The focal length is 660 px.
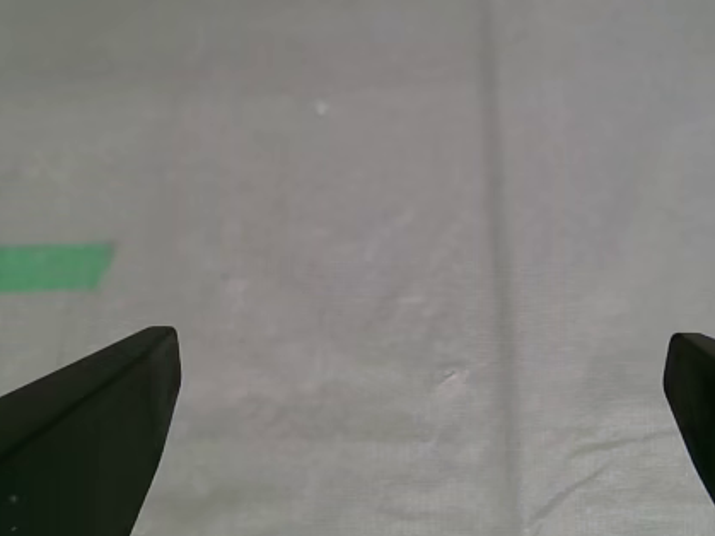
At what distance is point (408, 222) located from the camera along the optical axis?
0.28m

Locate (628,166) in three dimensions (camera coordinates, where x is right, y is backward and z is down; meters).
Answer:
(0.117, -0.281, -0.044)

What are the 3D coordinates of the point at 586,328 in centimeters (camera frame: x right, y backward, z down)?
(9.8, -28.2, 2.6)

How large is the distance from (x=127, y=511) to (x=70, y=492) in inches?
0.63

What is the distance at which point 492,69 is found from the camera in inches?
10.93

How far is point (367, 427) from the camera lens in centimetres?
28.3

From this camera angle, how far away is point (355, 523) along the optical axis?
28.3cm

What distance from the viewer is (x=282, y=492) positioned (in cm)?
28.3

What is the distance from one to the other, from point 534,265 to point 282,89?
13.2cm

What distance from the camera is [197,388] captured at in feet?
0.93

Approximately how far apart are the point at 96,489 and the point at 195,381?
0.674ft

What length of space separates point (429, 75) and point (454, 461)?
6.46 inches

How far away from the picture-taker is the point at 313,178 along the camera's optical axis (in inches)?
11.08

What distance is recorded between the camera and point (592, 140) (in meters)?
0.28

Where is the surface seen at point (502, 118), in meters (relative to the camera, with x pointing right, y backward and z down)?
(0.062, -0.278, -0.064)

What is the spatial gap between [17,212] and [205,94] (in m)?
0.10

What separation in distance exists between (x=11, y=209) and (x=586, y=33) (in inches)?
10.19

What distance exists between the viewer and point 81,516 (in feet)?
0.26
